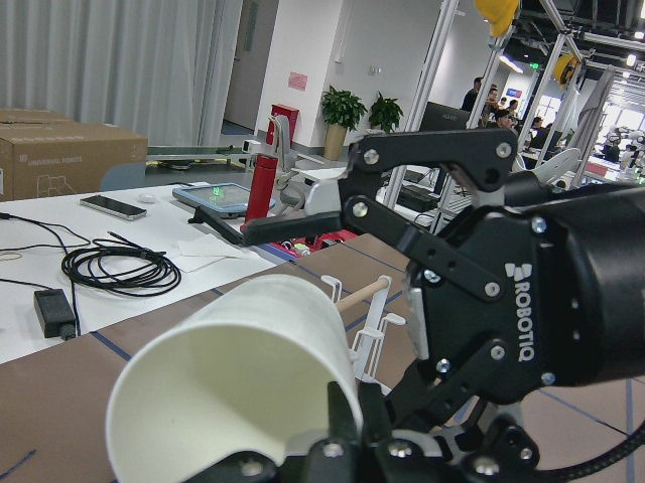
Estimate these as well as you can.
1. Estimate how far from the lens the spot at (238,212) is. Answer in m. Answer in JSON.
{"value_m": 1.428}
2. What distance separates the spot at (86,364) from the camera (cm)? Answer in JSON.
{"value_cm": 61.1}
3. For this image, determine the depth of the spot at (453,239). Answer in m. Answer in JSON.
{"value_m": 0.182}
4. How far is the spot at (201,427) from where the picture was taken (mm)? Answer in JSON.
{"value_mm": 183}
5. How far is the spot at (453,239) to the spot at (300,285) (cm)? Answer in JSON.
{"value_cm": 6.7}
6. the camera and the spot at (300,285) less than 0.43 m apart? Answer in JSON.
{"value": true}
